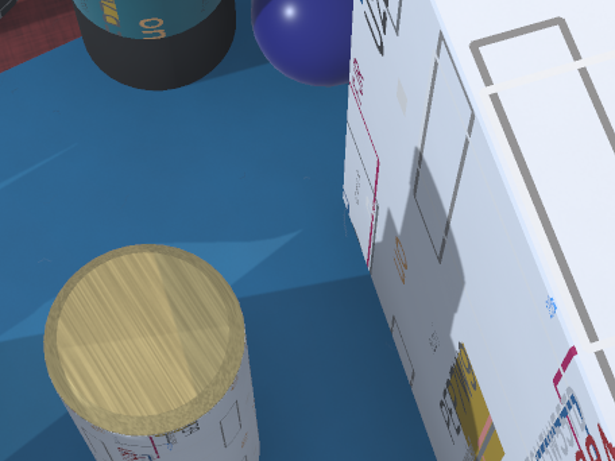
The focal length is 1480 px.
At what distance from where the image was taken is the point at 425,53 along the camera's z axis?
0.350 metres

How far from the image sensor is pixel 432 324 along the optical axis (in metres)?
0.445

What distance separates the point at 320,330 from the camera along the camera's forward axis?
531 mm

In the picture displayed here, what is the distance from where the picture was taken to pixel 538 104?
32.0cm

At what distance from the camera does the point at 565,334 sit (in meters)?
0.301

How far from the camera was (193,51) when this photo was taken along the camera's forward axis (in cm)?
54.8

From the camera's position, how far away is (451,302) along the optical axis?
407mm

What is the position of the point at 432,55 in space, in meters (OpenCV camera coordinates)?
(0.029, -0.041, 0.344)

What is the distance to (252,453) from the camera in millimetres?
481

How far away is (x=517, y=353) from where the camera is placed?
34.8 cm

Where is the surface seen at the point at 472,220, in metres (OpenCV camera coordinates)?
(0.039, -0.002, 0.353)
